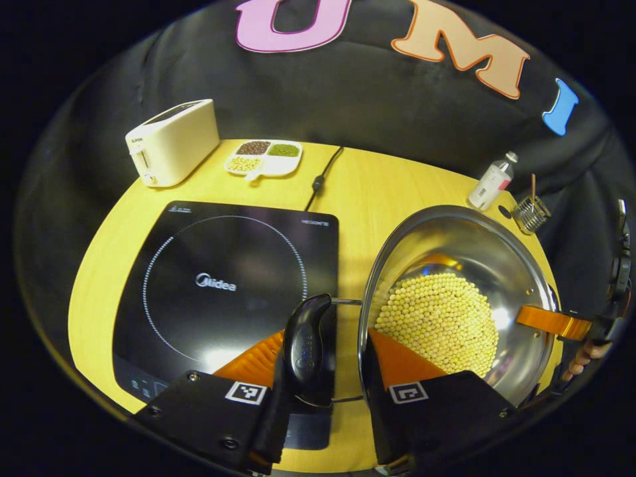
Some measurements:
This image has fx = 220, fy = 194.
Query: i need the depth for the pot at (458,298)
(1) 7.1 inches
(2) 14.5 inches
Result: (1)
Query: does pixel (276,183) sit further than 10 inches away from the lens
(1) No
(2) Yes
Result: (2)
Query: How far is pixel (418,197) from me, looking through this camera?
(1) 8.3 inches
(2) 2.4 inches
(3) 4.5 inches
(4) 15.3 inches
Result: (4)
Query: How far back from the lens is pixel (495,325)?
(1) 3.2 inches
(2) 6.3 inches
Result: (2)
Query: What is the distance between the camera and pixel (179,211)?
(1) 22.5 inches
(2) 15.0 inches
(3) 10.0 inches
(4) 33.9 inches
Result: (3)
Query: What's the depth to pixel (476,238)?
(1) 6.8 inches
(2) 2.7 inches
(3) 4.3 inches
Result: (1)
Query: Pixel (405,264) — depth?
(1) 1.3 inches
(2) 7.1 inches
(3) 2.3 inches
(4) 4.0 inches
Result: (2)
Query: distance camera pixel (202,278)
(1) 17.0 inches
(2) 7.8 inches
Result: (2)
